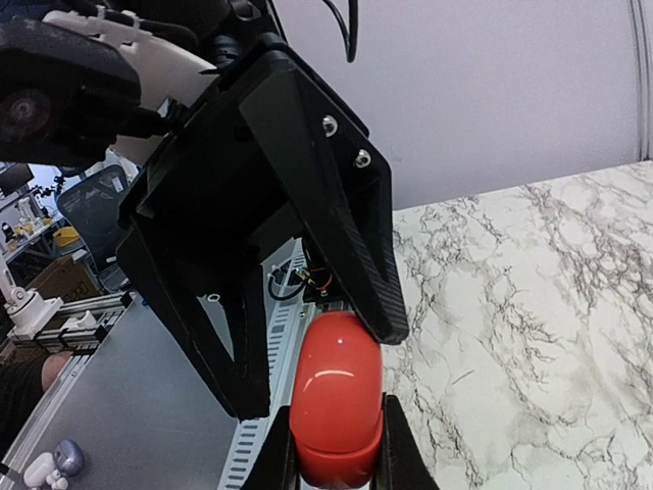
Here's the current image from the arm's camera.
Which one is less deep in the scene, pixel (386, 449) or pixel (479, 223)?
pixel (386, 449)
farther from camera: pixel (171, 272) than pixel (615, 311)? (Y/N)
N
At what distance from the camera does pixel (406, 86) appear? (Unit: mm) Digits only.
619
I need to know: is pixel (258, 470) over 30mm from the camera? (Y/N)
Y
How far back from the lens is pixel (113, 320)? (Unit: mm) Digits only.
643
